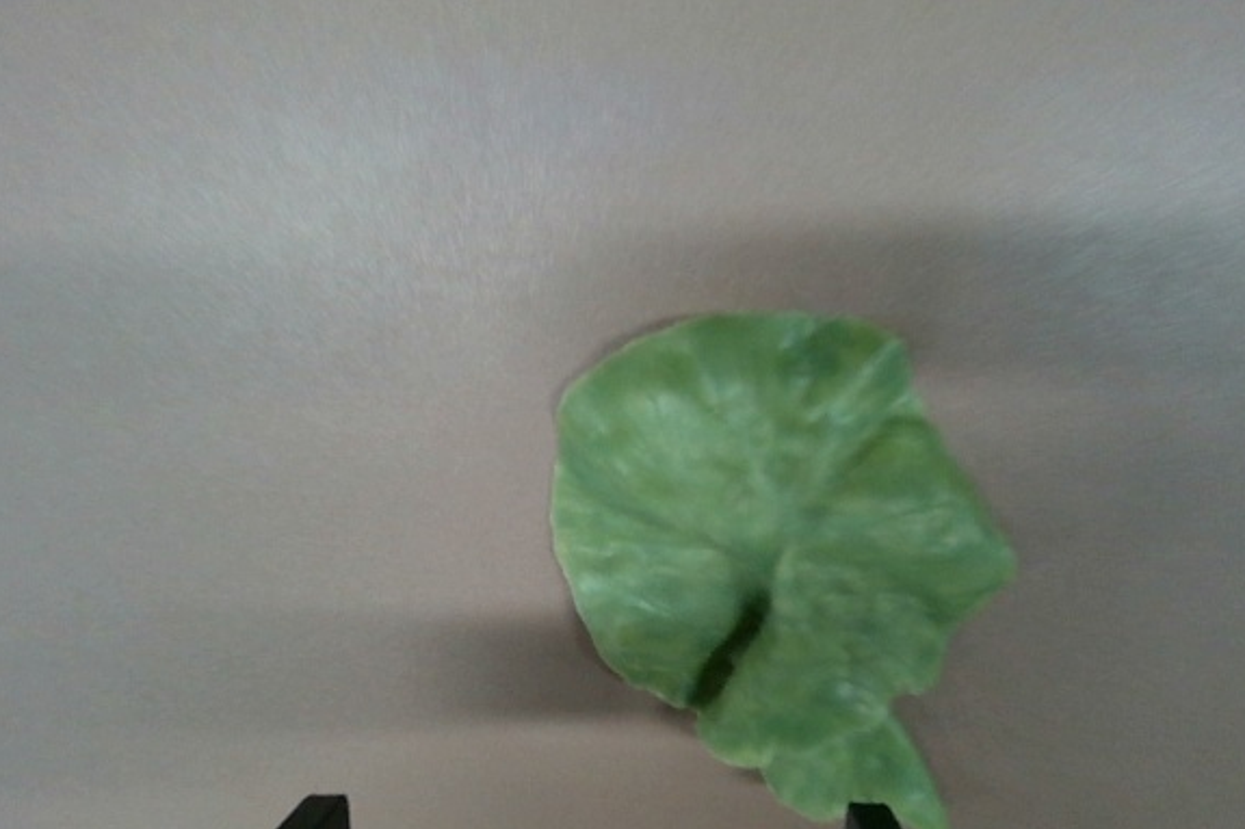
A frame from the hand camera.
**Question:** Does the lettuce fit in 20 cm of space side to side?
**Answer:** yes

